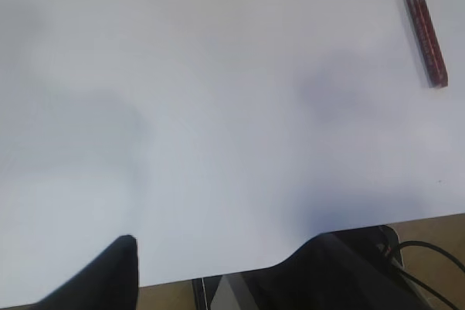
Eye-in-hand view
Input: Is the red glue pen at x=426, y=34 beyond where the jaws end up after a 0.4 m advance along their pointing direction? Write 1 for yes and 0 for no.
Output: 0
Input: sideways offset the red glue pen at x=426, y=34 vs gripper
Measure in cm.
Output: The lateral move that lines the hand up with the red glue pen at x=426, y=34 is 19.2 cm to the right.
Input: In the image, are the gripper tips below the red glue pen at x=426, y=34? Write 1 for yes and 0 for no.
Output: 1.
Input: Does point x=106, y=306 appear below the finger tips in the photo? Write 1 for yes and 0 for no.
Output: 1.
